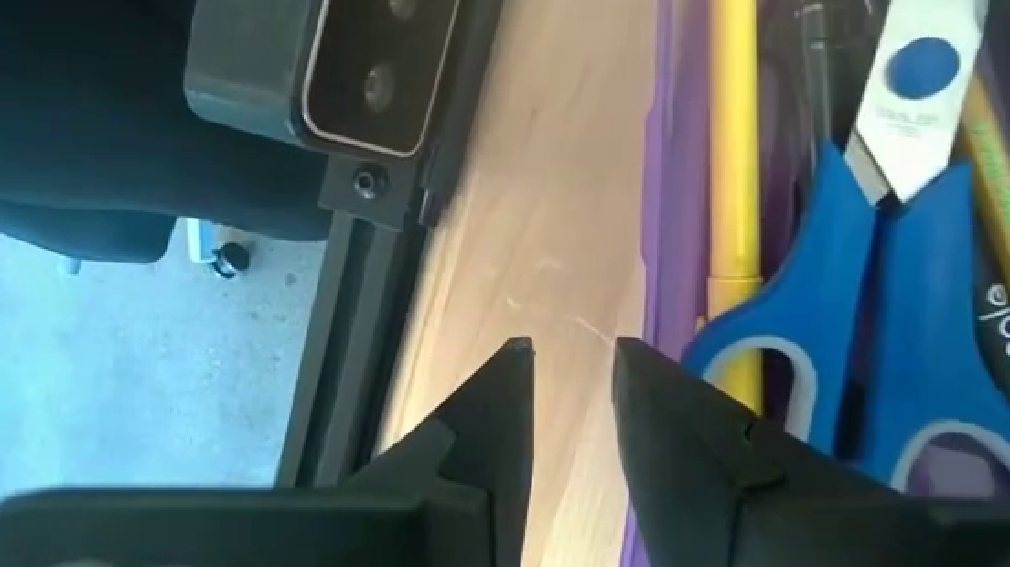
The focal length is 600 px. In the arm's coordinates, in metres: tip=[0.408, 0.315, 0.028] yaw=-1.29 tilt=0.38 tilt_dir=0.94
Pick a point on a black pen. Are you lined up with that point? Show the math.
Black pen: pixel (813, 42)
Where the gripper would land: (592, 336)
Gap right in the picture ≈ 0.040 m
Gap up in the picture ≈ 0.056 m
Picture right, in the arm's axes = (cos(yaw), sin(yaw)) = (cos(-1.29), sin(-1.29)) = (0.277, -0.961)
Picture up, in the arm's axes = (-sin(yaw), cos(yaw)) = (0.961, 0.277)
Move = gap right × picture right + gap up × picture up = 0.040 × (0.277, -0.961) + 0.056 × (0.961, 0.277) = (0.065, -0.023) m
Target = tip + move = (0.408, 0.315) + (0.065, -0.023) = (0.473, 0.292) m
Distance to move = √(0.065² + (-0.023)²) = 0.069 m
Lined up (within 0.02 m)? 0.069 ≥ 0.02, so no
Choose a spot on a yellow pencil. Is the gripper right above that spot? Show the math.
Yellow pencil: pixel (734, 99)
Where the gripper would land: (592, 336)
Gap right in the picture ≈ 0.027 m
Gap up in the picture ≈ 0.047 m
Picture right, in the arm's axes = (cos(yaw), sin(yaw)) = (cos(-1.29), sin(-1.29)) = (0.277, -0.961)
Picture up, in the arm's axes = (-sin(yaw), cos(yaw)) = (0.961, 0.277)
Move = gap right × picture right + gap up × picture up = 0.027 × (0.277, -0.961) + 0.047 × (0.961, 0.277) = (0.053, -0.013) m
Target = tip + move = (0.408, 0.315) + (0.053, -0.013) = (0.461, 0.302) m
Distance to move = √(0.053² + (-0.013)²) = 0.055 m
Lined up (within 0.02 m)? 0.055 ≥ 0.02, so no
